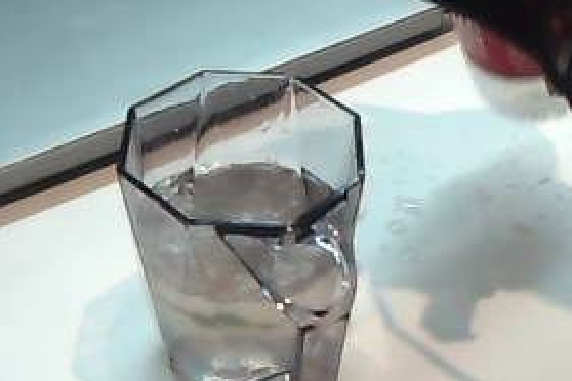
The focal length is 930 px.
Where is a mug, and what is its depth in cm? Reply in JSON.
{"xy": [247, 246], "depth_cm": 26.9}
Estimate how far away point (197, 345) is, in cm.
31.8
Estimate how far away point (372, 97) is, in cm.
48.3
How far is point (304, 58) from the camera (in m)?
0.471
